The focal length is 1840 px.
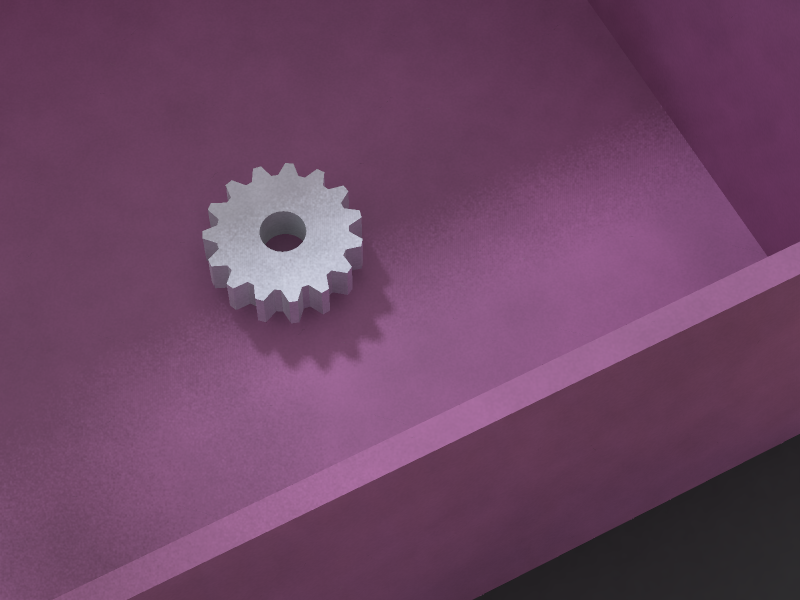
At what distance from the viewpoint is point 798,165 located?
19.92 inches

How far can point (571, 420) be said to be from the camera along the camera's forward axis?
1.377 ft

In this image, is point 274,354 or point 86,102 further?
point 86,102

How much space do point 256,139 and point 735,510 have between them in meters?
0.183

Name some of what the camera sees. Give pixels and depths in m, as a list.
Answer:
- gear [296, 267]: 0.531 m

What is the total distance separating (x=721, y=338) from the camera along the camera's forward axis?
424 mm

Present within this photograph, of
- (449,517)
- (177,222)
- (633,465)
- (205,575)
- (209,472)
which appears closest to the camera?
(205,575)

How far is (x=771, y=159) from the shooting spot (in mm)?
520

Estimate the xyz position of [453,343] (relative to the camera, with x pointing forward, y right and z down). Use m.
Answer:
(0.535, 0.016, 0.013)

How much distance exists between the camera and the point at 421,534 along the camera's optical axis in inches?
17.12

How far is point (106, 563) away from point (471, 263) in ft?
0.455

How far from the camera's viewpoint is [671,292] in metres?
0.544

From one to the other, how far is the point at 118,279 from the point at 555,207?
0.133 m

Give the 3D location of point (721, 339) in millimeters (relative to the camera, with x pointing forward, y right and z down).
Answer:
(424, 74, 9)

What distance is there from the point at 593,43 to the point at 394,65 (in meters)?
0.064

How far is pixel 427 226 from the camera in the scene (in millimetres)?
553

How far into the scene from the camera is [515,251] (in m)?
0.550

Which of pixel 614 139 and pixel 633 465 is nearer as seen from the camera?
pixel 633 465
